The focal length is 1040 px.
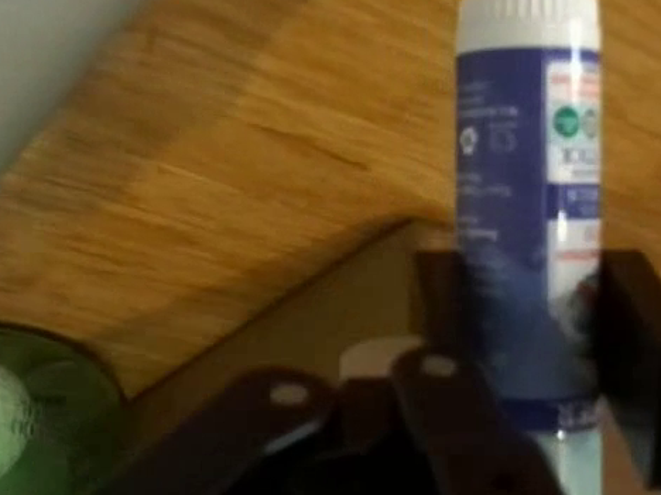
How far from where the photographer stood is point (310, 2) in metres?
0.222

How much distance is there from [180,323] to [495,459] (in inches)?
9.93

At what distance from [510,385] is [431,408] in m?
0.051

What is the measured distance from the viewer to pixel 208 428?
0.375 feet

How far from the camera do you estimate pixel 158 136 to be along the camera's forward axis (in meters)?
0.258

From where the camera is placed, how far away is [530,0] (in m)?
0.163

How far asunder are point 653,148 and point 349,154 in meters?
0.082

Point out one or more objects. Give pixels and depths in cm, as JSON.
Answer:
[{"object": "white-capped tube", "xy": [528, 212], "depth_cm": 16.5}]

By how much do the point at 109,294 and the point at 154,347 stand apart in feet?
0.132

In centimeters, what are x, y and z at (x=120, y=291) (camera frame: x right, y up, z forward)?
(-6.5, -1.3, 32.5)

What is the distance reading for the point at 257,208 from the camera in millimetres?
291

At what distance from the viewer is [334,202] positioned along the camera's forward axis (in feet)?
0.953

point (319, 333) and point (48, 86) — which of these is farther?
point (319, 333)

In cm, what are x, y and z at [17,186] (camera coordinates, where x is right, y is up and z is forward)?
(-8.2, 1.6, 27.3)

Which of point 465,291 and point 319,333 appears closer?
point 465,291

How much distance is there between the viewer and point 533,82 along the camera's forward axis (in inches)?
6.45

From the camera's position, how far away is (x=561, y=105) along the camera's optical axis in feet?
0.537

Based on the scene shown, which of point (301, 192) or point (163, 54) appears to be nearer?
point (163, 54)
